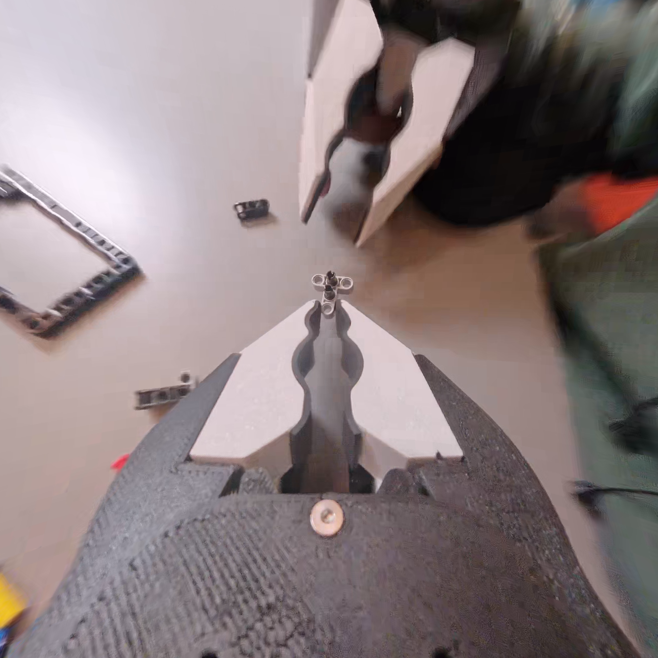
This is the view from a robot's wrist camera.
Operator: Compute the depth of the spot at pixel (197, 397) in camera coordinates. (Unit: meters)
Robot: 0.079 meters
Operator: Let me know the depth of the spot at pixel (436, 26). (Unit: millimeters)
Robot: 135 millimeters
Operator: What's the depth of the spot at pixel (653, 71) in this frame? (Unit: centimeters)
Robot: 20.6 centimeters
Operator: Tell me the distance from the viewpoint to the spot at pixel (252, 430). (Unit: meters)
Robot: 0.070 meters
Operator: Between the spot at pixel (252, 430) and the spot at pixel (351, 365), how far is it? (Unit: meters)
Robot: 0.047 meters
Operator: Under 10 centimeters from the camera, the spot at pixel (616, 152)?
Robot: no
